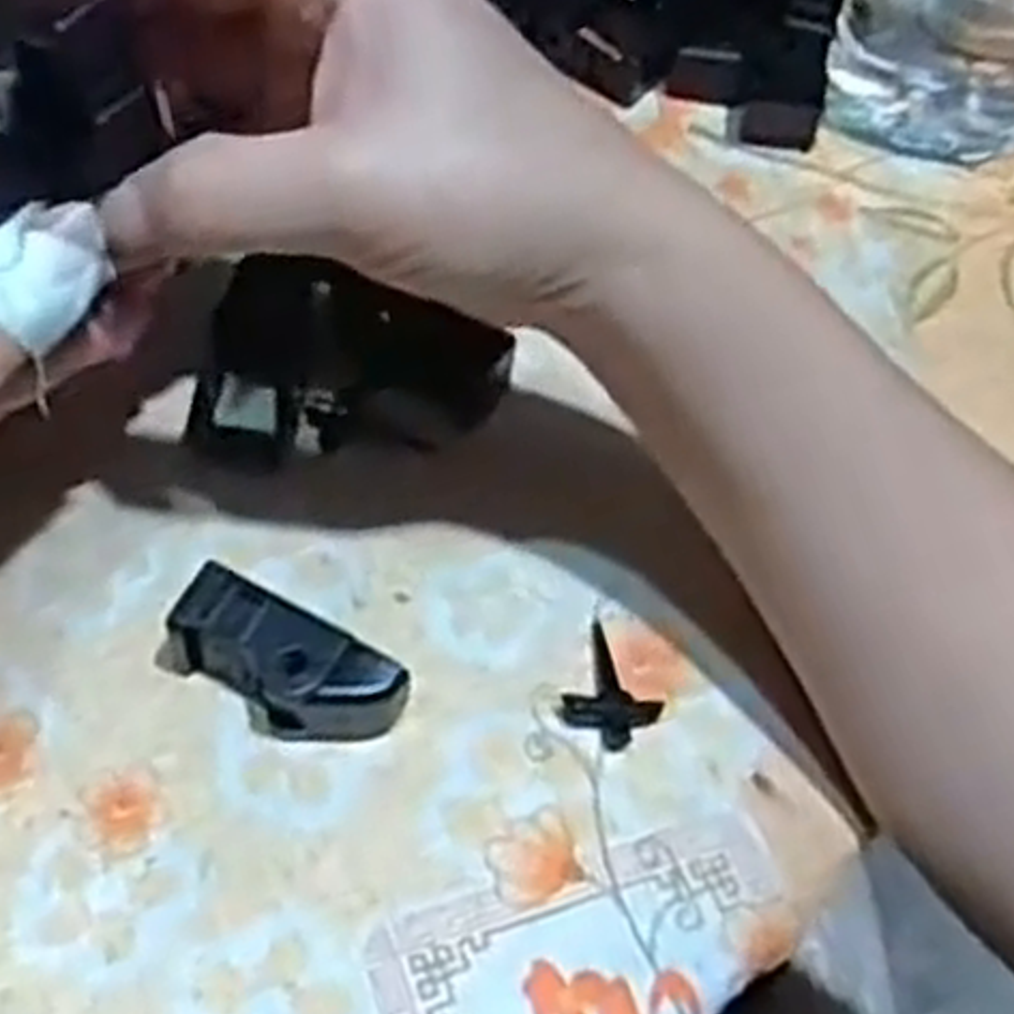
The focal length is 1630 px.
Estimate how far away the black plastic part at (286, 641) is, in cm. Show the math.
Edge pixels: (172, 607), (391, 729)
True size: about 5.2 cm
Size in pixels = sqrt((391 - 172)^2 + (729 - 607)^2) = 251 px
Depth = focal length * true size / size in pixels = 1630 * 5.2 / 251 = 33.8 cm
